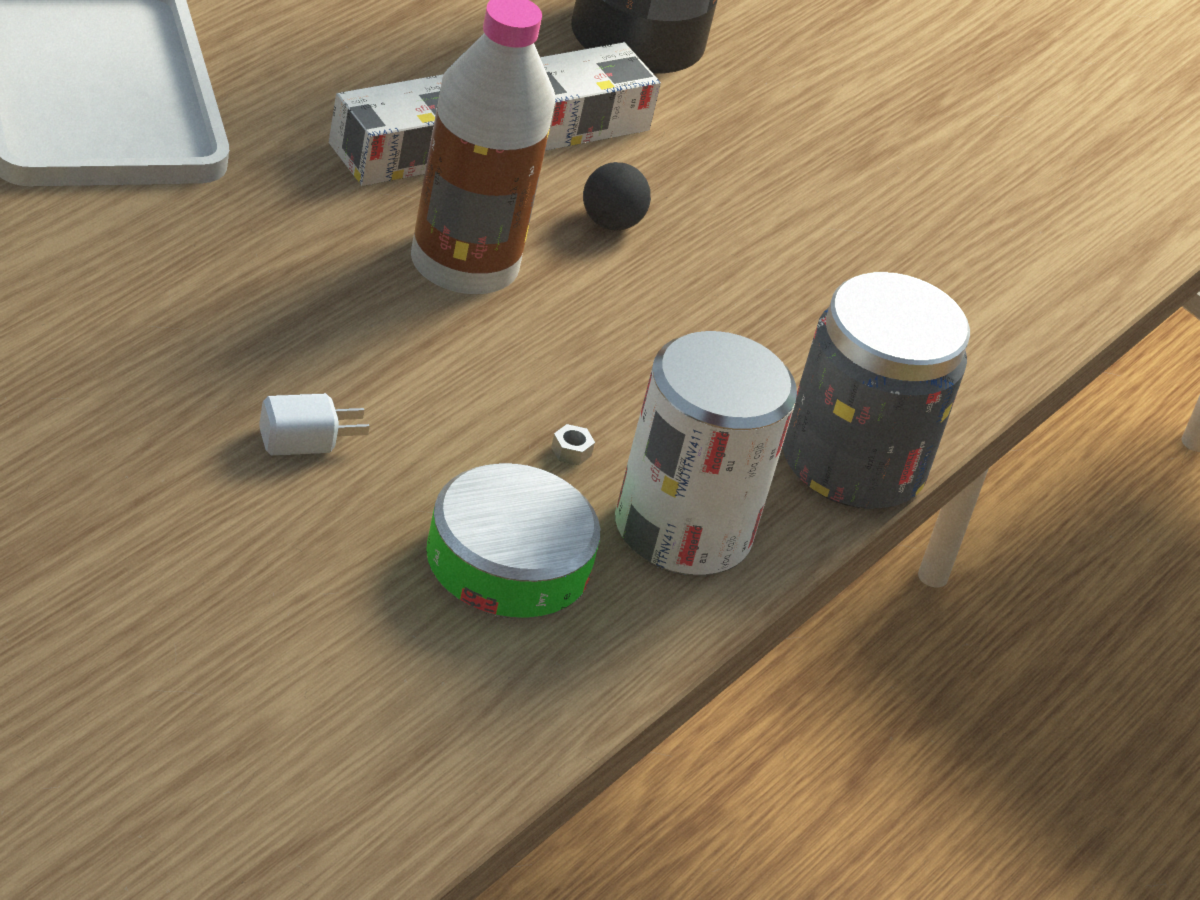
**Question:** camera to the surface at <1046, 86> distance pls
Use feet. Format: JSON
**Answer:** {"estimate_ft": 6.4}

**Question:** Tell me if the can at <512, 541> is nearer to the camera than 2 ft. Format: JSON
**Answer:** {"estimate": false}

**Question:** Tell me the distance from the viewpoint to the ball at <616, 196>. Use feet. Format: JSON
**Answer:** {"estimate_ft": 5.7}

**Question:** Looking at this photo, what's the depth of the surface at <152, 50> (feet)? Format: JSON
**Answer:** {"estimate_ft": 5.9}

